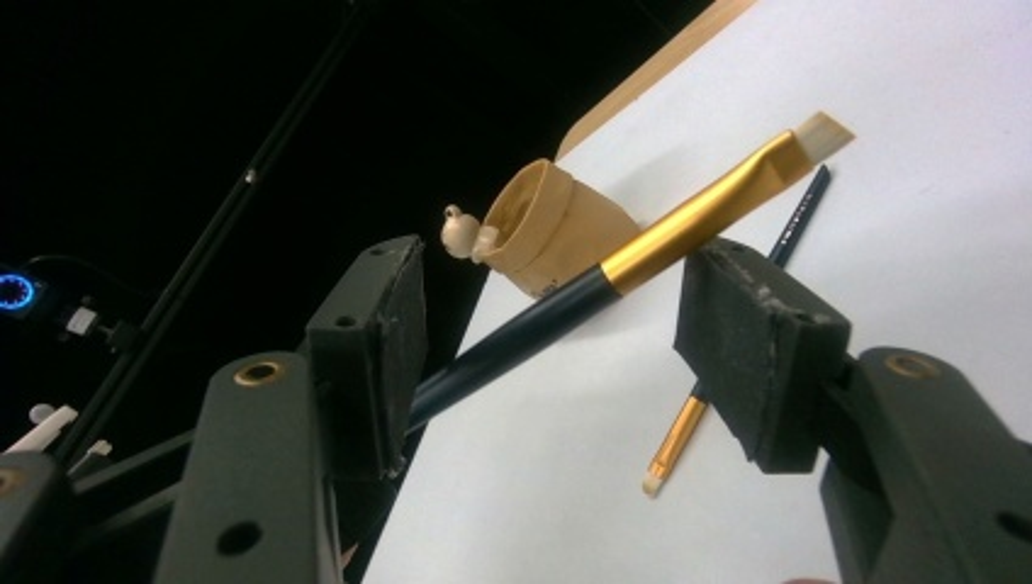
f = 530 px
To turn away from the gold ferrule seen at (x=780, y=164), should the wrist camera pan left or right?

left

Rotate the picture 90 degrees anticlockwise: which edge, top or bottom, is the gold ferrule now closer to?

top

